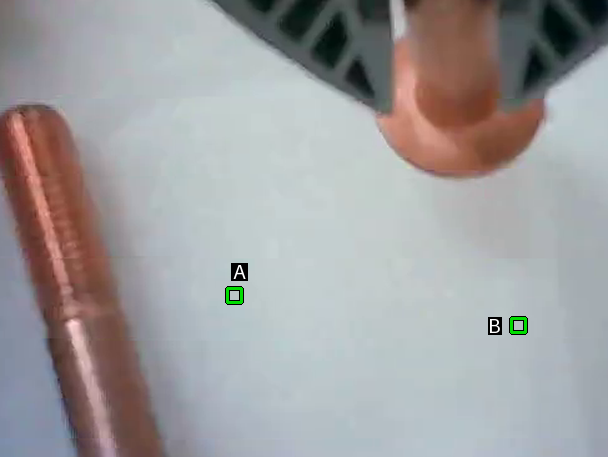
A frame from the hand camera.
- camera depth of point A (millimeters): 192
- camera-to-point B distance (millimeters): 189
